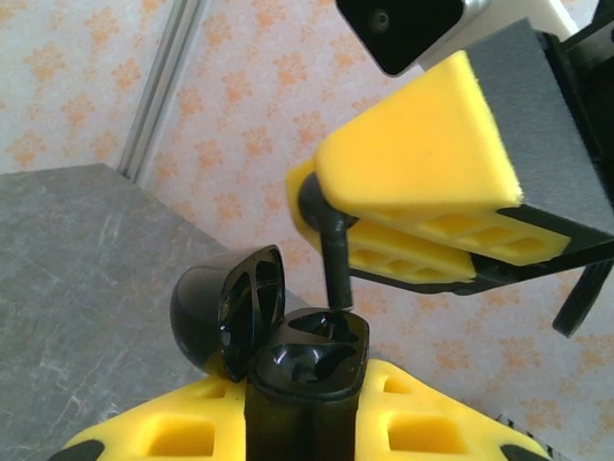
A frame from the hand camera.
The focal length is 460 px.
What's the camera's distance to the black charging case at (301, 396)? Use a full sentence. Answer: The range from the camera to the black charging case at (301, 396) is 7.0 centimetres.
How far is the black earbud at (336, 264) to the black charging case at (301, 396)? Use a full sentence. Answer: The straight-line distance between the black earbud at (336, 264) and the black charging case at (301, 396) is 3.4 centimetres.
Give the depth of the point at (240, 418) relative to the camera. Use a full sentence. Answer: The distance from the camera to the point at (240, 418) comes out to 6.9 centimetres.
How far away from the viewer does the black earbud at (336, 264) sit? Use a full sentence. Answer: The camera depth at the black earbud at (336, 264) is 9.7 centimetres.
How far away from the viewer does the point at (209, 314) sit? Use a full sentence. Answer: From where the picture was taken, the point at (209, 314) is about 7.3 centimetres away.
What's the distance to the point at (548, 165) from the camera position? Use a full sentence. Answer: Looking through the camera, the point at (548, 165) is about 9.7 centimetres away.
